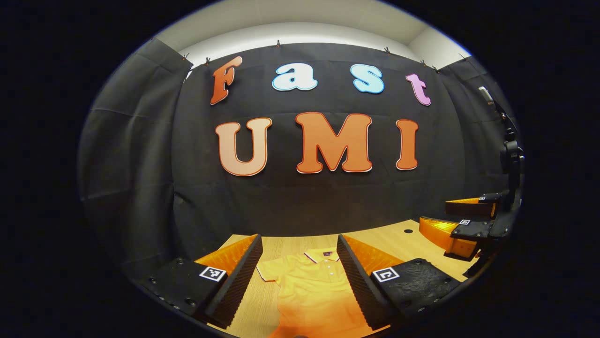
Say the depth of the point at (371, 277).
6.4 centimetres
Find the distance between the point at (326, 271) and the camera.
42.5 centimetres
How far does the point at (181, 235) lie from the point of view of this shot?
57.0 centimetres
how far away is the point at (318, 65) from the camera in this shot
66.0 centimetres
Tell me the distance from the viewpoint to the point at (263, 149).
71.9 centimetres
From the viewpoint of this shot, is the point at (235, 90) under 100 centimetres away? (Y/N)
Y
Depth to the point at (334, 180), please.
72.5 centimetres
